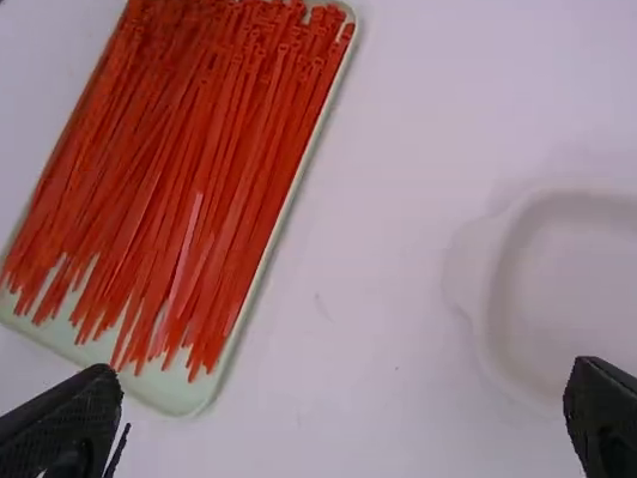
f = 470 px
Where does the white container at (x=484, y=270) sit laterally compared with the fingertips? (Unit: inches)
Right: 3.4 inches.

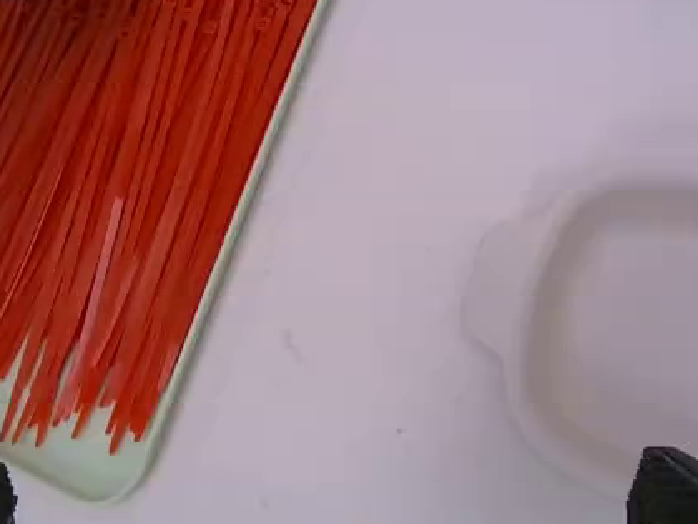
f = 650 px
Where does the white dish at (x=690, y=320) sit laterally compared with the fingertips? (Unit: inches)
Right: 6.8 inches.

